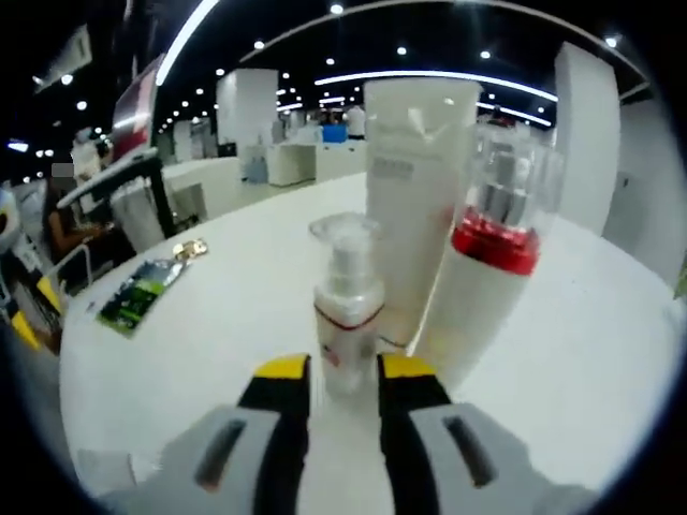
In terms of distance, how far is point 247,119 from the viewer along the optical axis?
3358 millimetres

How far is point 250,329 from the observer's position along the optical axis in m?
0.187

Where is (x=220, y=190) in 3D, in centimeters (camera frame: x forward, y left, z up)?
(164.1, 104.1, 55.2)

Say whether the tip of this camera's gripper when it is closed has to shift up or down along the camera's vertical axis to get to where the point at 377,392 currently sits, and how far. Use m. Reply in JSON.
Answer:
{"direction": "down", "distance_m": 0.042}

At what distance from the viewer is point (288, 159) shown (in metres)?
3.223

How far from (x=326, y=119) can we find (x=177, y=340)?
17.859 ft

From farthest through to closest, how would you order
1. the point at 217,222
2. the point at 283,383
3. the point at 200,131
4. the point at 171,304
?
the point at 200,131 > the point at 217,222 > the point at 171,304 > the point at 283,383

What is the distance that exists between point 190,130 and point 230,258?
5.159 m

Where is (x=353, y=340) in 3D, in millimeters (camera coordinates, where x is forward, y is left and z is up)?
(100, -5, -40)

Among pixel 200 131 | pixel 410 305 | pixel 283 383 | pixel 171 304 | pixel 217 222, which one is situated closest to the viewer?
pixel 283 383

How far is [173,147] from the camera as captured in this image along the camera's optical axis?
3317 mm

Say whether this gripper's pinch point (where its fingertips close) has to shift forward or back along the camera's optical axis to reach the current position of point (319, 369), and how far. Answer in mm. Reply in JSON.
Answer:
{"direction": "forward", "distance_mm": 30}

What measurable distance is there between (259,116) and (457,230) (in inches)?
182.36

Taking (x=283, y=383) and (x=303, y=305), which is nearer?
(x=283, y=383)

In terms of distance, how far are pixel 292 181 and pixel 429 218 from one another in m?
3.662

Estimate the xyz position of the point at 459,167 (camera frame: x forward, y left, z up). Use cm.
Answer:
(7.6, -4.6, 3.5)

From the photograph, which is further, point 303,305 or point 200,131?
point 200,131

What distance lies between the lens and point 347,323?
95mm

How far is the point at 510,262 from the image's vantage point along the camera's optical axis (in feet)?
0.204

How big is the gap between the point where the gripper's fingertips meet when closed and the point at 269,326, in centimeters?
10.3

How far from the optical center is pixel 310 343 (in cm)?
17.8

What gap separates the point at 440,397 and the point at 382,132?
11.3 cm

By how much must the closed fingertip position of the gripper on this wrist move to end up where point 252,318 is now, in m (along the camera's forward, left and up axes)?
(0.072, 0.099, -0.005)

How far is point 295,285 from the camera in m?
0.244

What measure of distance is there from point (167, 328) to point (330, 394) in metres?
0.179

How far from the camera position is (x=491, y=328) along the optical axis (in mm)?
76

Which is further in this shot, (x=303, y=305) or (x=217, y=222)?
(x=217, y=222)
